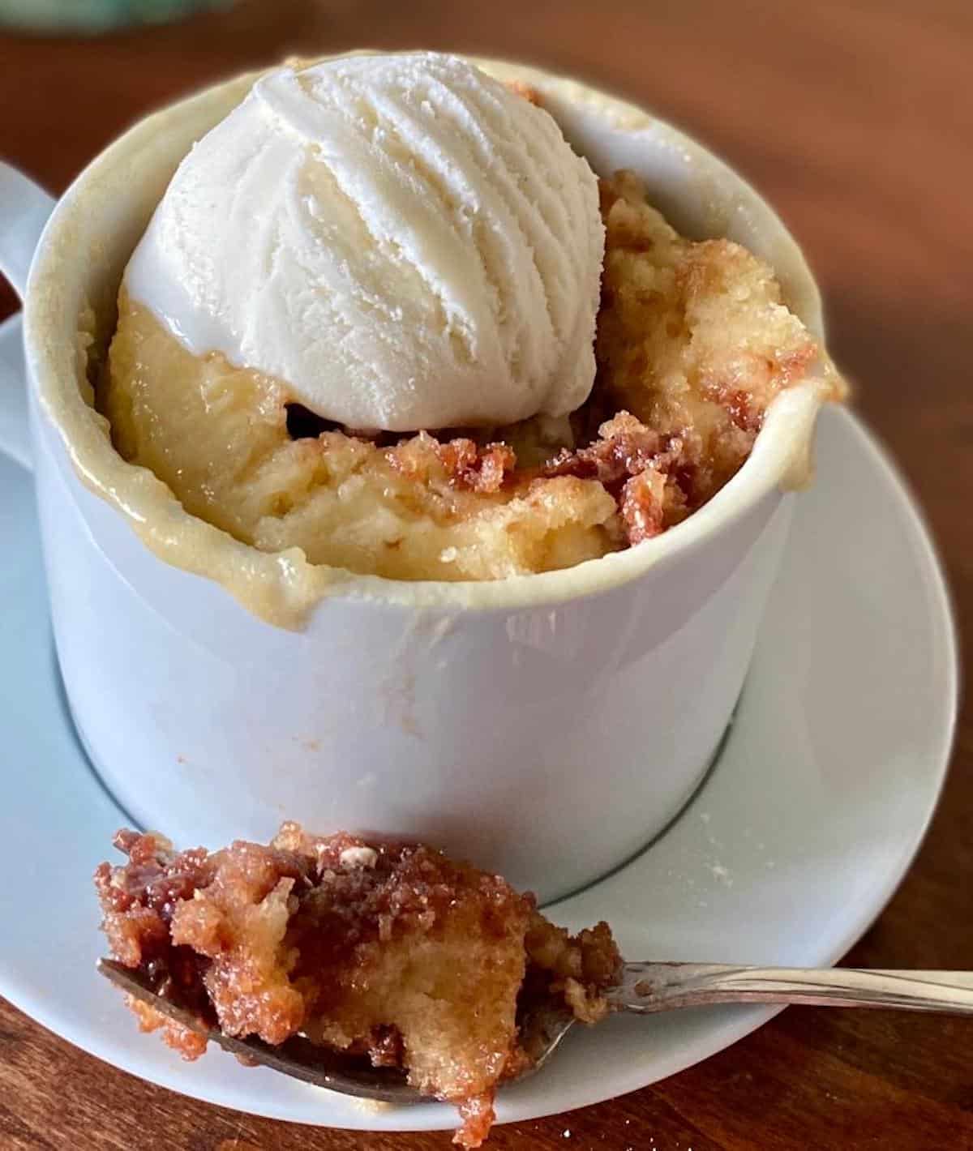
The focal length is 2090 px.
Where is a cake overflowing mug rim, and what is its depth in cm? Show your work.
Position in the image: (290, 571)
Endpoints: (37, 381), (832, 381)
Size in the image = 832 − 37 = 795 px
Physical size ≈ 8.5 cm
Distance = focal length × physical size / size in the image = 2090 × 8.5 / 795 = 22.3 cm
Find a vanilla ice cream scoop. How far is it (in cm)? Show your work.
Position in the image: (385, 246)
Endpoints: (160, 205), (595, 284)
Size in the image = √((595 − 160)² + (284 − 205)²) = 442 px
Physical size ≈ 4.9 cm
Distance = focal length × physical size / size in the image = 2090 × 4.9 / 442 = 23.2 cm
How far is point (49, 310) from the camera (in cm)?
23.0
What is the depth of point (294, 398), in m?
0.229
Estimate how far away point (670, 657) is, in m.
0.225
